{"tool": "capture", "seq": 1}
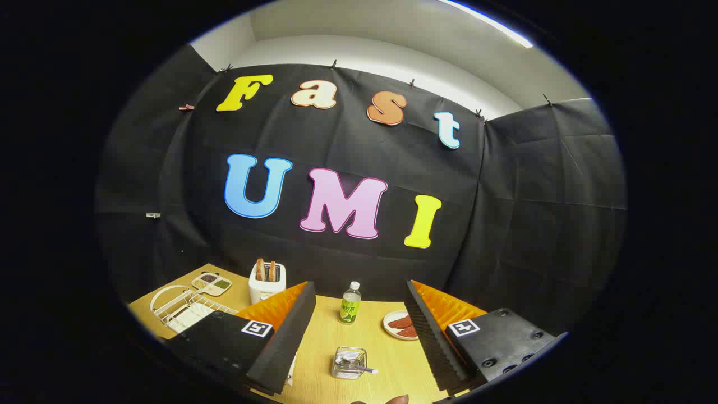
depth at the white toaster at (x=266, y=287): 45 cm
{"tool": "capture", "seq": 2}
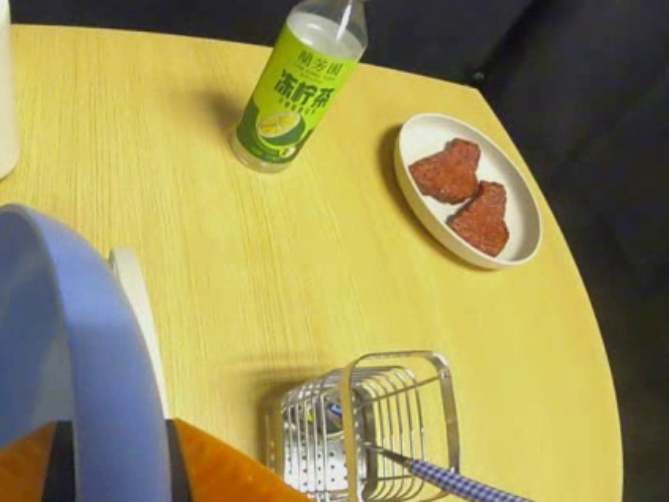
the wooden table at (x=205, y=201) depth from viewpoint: 40 cm
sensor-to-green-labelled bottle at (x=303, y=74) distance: 35 cm
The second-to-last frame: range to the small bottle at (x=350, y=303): 51 cm
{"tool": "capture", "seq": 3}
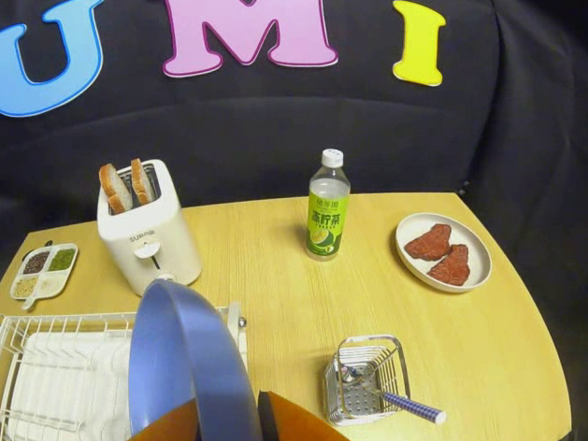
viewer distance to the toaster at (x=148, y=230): 36 cm
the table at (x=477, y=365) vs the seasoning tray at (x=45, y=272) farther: the seasoning tray
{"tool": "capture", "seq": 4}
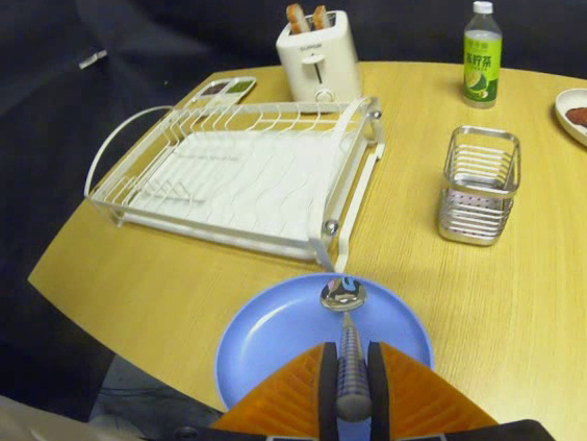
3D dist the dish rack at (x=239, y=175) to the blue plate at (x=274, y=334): 29 cm
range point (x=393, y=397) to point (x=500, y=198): 24 cm
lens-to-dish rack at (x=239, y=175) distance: 50 cm
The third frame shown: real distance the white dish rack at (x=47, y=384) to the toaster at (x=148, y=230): 32 cm
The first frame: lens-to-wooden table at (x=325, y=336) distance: 44 cm
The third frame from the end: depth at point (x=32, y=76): 38 cm
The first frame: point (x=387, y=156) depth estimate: 83 cm
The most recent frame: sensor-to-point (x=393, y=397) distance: 9 cm
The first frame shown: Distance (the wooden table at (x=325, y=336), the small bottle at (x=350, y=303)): 17 cm
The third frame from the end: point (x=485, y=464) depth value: 39 cm
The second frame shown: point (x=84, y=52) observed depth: 42 cm
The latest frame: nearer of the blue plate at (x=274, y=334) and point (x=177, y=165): the blue plate at (x=274, y=334)
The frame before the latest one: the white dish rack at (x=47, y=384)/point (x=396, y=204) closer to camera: the white dish rack at (x=47, y=384)
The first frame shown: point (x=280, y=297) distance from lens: 11 cm
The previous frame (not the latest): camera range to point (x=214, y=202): 72 cm
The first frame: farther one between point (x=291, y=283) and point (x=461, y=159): point (x=461, y=159)
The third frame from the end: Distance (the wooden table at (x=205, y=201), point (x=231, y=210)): 2 cm
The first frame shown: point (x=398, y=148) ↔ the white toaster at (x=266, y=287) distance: 86 cm
